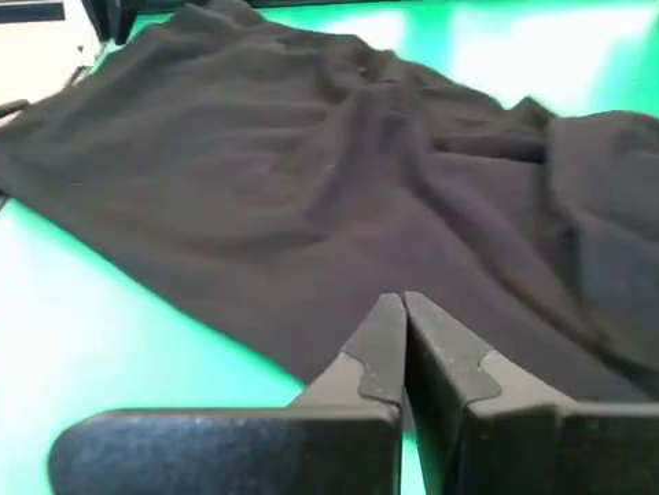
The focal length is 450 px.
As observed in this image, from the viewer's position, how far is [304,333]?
230 mm

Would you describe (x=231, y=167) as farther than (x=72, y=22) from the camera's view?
No

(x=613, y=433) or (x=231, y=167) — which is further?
(x=231, y=167)

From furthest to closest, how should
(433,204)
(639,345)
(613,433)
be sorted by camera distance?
1. (433,204)
2. (639,345)
3. (613,433)

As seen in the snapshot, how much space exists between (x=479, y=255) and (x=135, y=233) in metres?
0.219

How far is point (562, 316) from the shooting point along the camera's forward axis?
217mm

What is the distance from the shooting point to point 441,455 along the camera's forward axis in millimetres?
73

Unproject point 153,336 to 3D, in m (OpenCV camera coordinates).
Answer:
(-0.096, 0.049, 0.248)

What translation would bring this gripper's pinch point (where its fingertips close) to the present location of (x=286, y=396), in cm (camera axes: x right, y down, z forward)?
(-3.7, 5.5, 11.0)

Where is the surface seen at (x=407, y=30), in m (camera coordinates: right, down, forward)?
(0.081, -0.225, 0.455)

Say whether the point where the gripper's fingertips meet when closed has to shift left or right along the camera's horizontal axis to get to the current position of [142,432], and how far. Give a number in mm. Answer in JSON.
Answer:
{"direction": "left", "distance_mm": 31}

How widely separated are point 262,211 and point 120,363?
120 millimetres

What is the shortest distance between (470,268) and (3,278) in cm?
28.4

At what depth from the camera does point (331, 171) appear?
29.8 cm

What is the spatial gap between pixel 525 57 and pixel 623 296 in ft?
0.916

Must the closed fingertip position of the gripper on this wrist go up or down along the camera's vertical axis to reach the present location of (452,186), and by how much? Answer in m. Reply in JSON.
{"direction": "up", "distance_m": 0.056}

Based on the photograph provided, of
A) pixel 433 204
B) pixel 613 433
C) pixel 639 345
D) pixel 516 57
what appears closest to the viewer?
pixel 613 433

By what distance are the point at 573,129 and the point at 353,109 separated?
0.486ft

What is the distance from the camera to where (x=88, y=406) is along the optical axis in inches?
8.88

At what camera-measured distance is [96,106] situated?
380 mm

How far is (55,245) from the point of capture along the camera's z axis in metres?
0.300

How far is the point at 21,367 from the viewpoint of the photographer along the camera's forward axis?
0.244m

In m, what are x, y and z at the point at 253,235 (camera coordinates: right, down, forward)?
(-0.046, -0.007, 0.276)

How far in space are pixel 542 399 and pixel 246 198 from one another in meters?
0.264

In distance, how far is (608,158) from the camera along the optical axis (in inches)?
9.81

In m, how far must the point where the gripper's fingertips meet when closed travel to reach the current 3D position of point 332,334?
0.122
